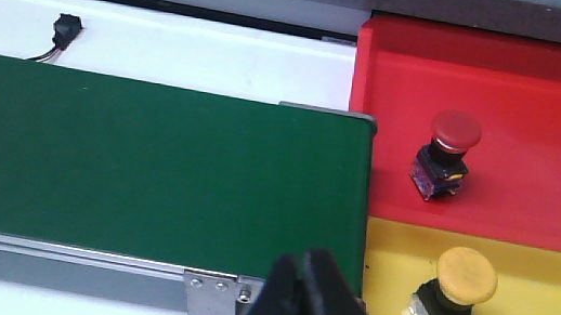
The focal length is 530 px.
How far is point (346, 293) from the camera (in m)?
0.093
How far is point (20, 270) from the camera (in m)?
0.389
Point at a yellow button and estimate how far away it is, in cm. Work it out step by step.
Pixel: (467, 275)
Edges: (438, 276), (496, 276)
Apparent span = 496 - 438 = 58 px
Real span ≈ 3.6 cm
Distance = focal length * real span / apparent span = 530 * 3.6 / 58 = 32.9 cm
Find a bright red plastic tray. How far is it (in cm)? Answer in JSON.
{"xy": [558, 163], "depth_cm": 50.2}
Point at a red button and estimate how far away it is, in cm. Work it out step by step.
Pixel: (455, 128)
Edges: (432, 131), (480, 131)
Apparent span = 480 - 432 = 48 px
Real span ≈ 3.6 cm
Distance = focal length * real span / apparent span = 530 * 3.6 / 48 = 39.8 cm
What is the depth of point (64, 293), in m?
0.381
